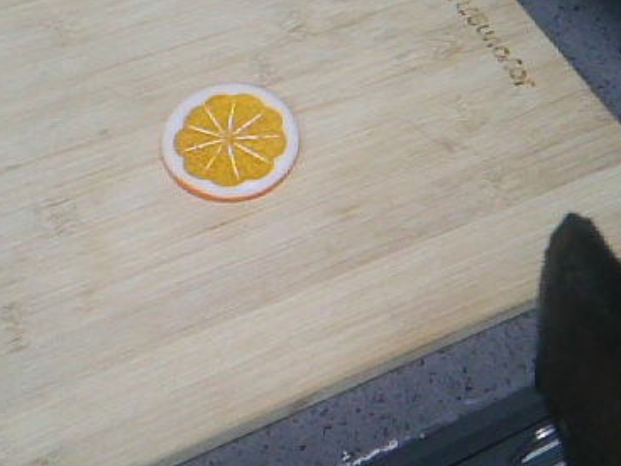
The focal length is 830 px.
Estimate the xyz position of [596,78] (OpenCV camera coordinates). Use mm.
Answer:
(133, -72, 386)

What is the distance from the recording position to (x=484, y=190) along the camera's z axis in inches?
13.22

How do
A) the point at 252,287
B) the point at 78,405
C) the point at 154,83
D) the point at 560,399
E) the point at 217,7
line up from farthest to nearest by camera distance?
the point at 217,7
the point at 154,83
the point at 252,287
the point at 78,405
the point at 560,399

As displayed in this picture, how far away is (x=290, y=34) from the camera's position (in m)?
0.371

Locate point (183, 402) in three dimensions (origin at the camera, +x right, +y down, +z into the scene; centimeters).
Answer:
(-4.3, 5.7, 29.0)

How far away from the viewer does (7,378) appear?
291mm

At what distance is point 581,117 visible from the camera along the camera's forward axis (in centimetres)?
35.6

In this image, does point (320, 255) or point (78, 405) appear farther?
point (320, 255)

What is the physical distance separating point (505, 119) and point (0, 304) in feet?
0.702

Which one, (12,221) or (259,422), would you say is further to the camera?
(12,221)

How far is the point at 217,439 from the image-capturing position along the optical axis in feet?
0.945

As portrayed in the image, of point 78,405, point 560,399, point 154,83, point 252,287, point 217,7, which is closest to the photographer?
point 560,399

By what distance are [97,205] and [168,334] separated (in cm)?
6.1

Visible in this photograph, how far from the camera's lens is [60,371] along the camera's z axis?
0.960 ft

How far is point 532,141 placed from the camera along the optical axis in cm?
34.9

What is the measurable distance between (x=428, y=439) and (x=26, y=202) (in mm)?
174

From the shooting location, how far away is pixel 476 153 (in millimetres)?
344

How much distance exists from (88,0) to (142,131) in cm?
8.2

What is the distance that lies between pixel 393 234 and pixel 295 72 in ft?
0.292

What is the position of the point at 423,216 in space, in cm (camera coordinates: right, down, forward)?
(4.4, -0.7, 32.9)

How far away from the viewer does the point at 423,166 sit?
0.339m

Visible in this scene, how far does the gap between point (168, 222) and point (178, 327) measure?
0.043 meters

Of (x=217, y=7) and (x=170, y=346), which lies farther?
(x=217, y=7)
